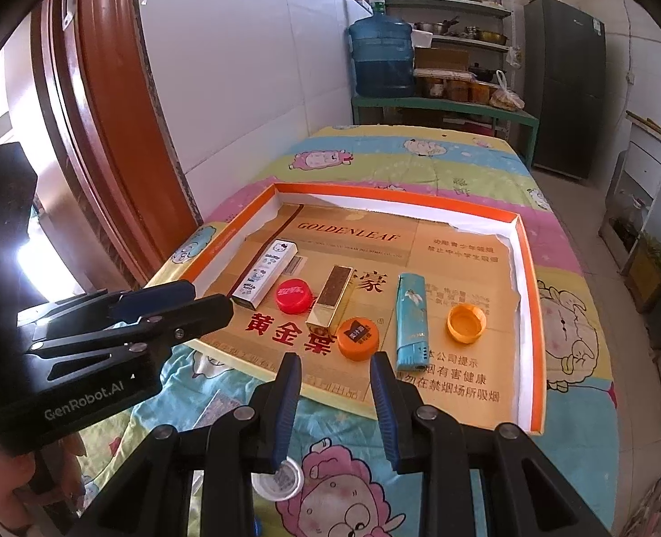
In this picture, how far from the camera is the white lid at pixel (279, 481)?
5.1 in
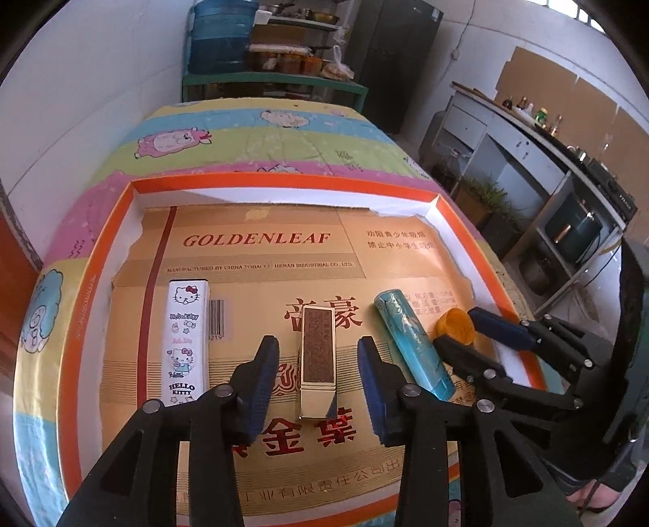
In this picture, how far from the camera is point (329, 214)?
8.6 in
